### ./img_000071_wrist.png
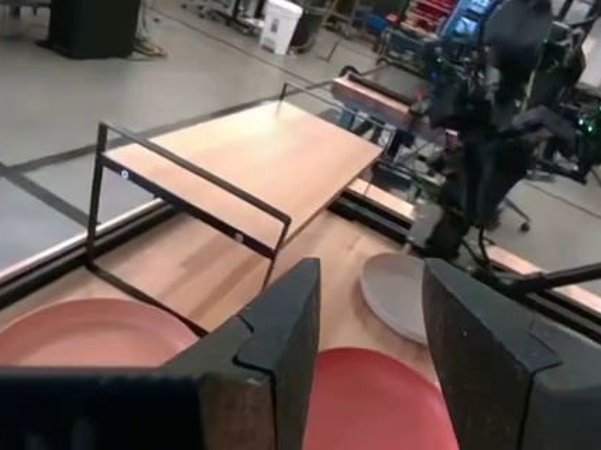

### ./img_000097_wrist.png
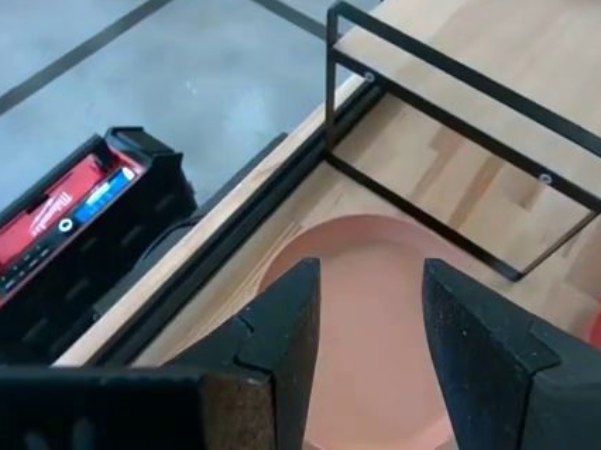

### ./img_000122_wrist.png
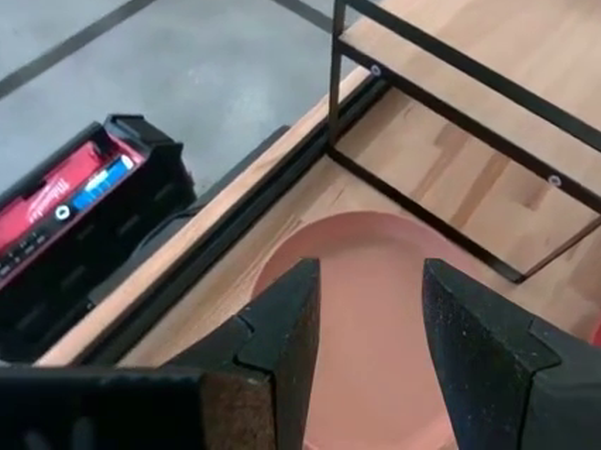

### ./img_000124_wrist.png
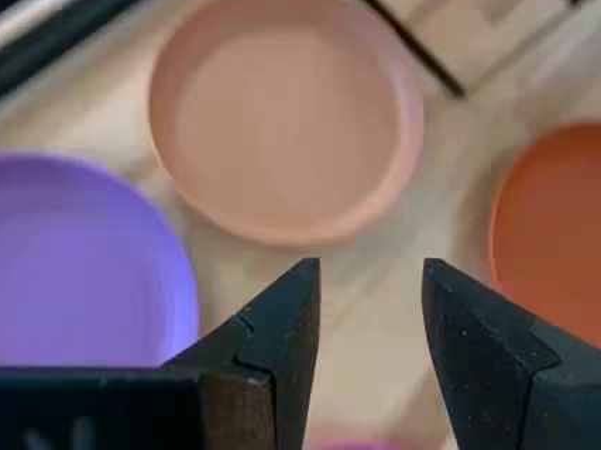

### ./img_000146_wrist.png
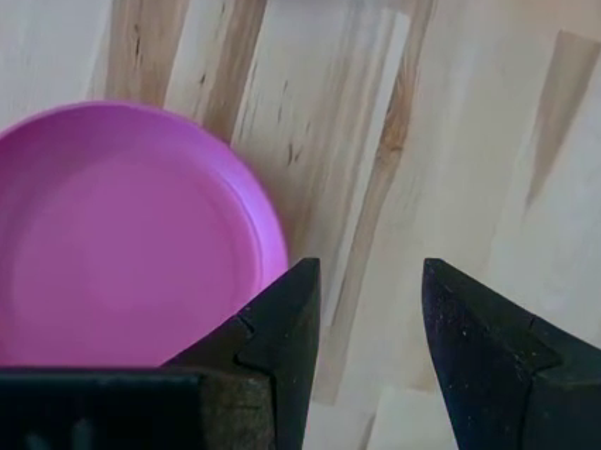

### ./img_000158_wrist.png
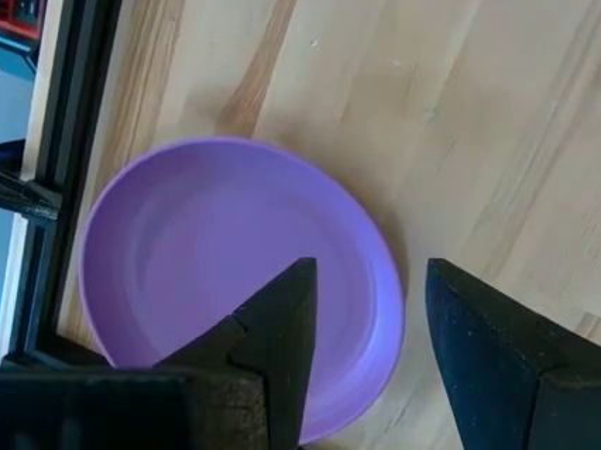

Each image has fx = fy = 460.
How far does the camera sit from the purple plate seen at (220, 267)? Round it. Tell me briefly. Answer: 29cm from the camera.
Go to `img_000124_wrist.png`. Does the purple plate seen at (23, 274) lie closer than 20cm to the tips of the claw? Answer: no
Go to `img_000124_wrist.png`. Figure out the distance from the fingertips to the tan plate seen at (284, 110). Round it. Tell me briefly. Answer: Estimated at 24cm.
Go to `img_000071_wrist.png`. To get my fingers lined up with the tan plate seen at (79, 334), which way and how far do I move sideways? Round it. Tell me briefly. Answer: My estimate is 25cm to the left.
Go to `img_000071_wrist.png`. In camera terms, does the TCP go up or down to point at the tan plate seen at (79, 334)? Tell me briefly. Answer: Move down in the image.
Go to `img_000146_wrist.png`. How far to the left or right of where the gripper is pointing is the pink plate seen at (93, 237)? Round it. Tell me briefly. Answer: Should be 15cm to the left.
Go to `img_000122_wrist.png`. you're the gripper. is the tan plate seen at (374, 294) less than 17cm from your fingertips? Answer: no
